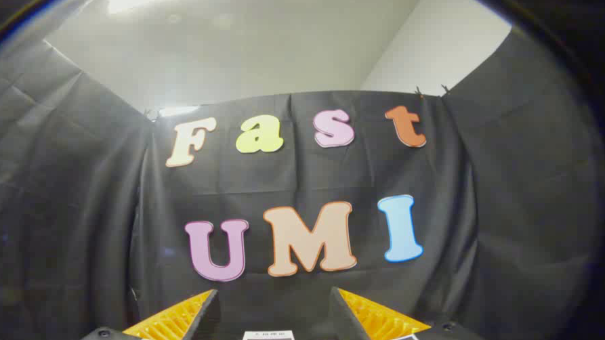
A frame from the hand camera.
point (409,197)–point (219,247) distance (meters):
0.866
point (168,57)–point (389,156) distance (meters):
2.196
point (234,185)–point (134,222) distance (meters):
0.590
camera proximity point (168,57) vs point (134,222):
point (134,222)
depth reading for point (234,185) (meters):
0.982
lens-to-point (219,247) distance (meters):
0.866
point (409,197) camera distance (meters):
0.870
point (239,312) or point (389,156) in front:
point (239,312)
